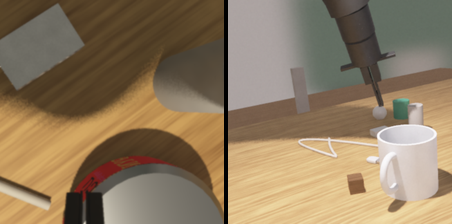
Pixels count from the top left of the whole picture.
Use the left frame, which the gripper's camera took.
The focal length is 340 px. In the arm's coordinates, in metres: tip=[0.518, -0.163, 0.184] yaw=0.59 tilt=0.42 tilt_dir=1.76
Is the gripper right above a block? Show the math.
Block: pixel (36, 47)
Going straight down, the gripper lands at: (57, 161)
Error right in the picture ≈ -0.012 m
Error up in the picture ≈ 0.062 m
Picture right, in the arm's axes = (cos(yaw), sin(yaw)) = (cos(0.59), sin(0.59)) = (0.831, 0.556)
Picture up, in the arm's axes = (-sin(yaw), cos(yaw)) = (-0.556, 0.831)
Move = error right × picture right + error up × picture up = -0.012 × (0.831, 0.556) + 0.062 × (-0.556, 0.831) = (-0.044, 0.045) m
Target = tip + move = (0.518, -0.163) + (-0.044, 0.045) = (0.474, -0.118) m
Distance to move = √((-0.044)² + 0.045²) = 0.063 m
Lined up (within 0.02 m)? 0.063 ≥ 0.02, so no
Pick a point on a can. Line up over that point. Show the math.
Can: pixel (155, 206)
Going straight down, the gripper lands at: (57, 161)
Error right in the picture ≈ 0.044 m
Error up in the picture ≈ -0.016 m
Picture right, in the arm's axes = (cos(yaw), sin(yaw)) = (cos(0.59), sin(0.59)) = (0.831, 0.556)
Picture up, in the arm's axes = (-sin(yaw), cos(yaw)) = (-0.556, 0.831)
Move = error right × picture right + error up × picture up = 0.044 × (0.831, 0.556) + (-0.016) × (-0.556, 0.831) = (0.045, 0.011) m
Target = tip + move = (0.518, -0.163) + (0.045, 0.011) = (0.563, -0.152) m
Distance to move = √(0.045² + 0.011²) = 0.046 m
Lined up already (within 0.02 m)? 0.046 ≥ 0.02, so no
